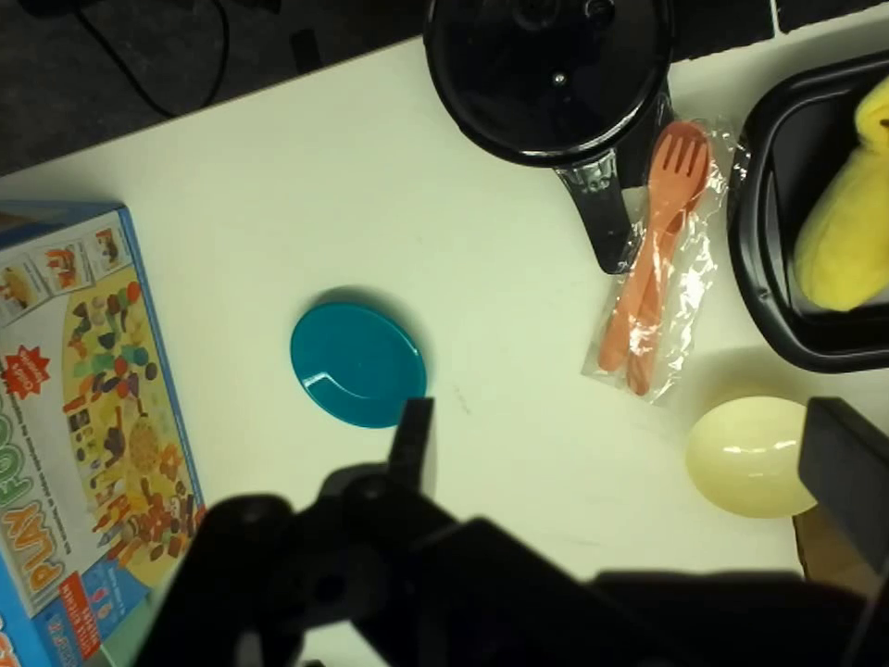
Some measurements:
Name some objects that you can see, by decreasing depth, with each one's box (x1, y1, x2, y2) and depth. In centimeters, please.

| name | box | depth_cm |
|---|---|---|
| pale yellow bowl | [685, 396, 816, 518] | 41.0 |
| clear plastic bag | [582, 120, 749, 403] | 39.5 |
| orange plastic fork | [598, 121, 710, 372] | 34.3 |
| black pot | [424, 0, 672, 273] | 34.2 |

